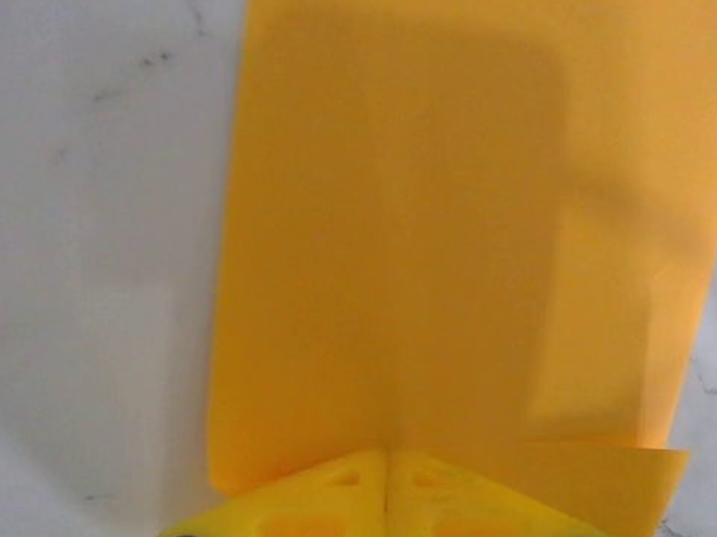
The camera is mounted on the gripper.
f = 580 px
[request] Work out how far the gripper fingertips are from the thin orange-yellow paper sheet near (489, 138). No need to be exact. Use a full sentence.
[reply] From the fingertips, the distance to the thin orange-yellow paper sheet comes to 6 cm.
